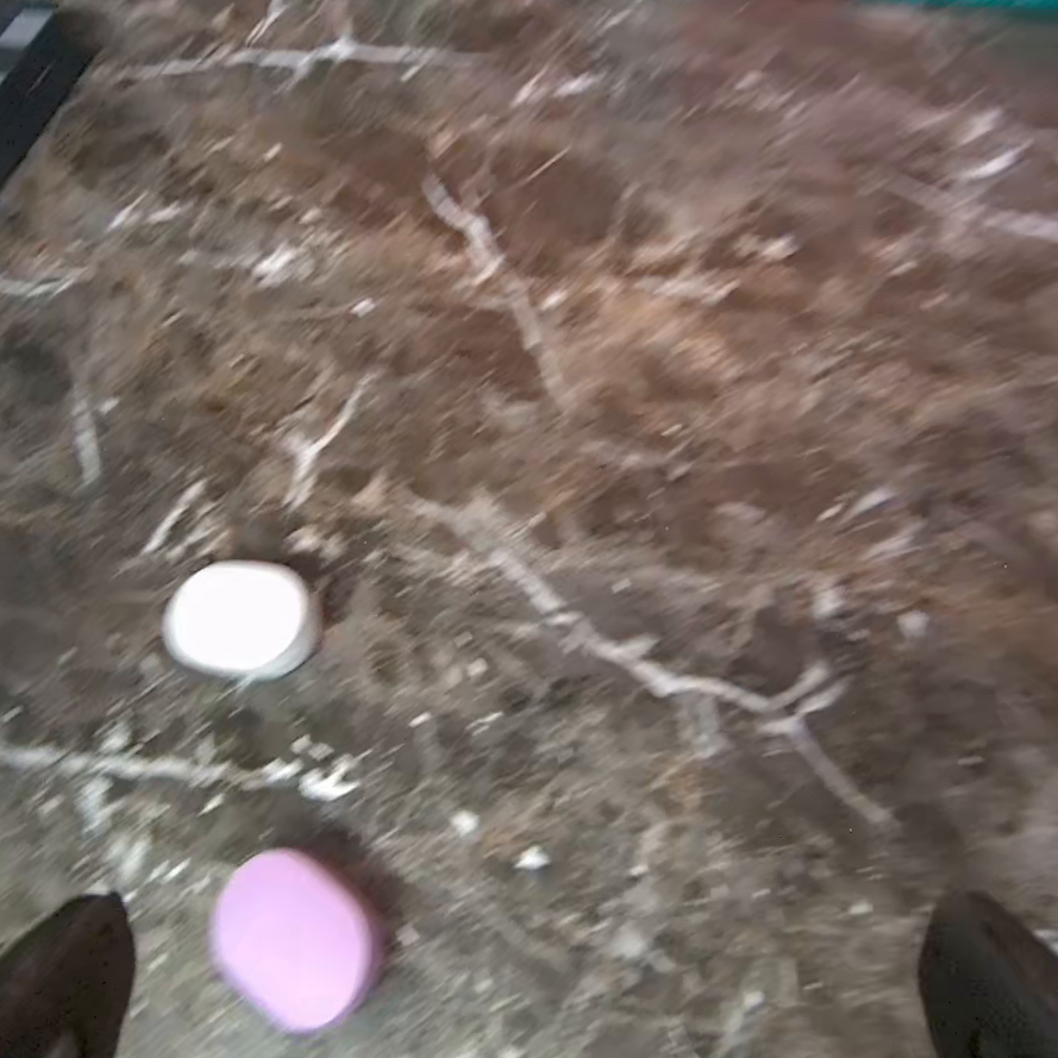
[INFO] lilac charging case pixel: (295,938)
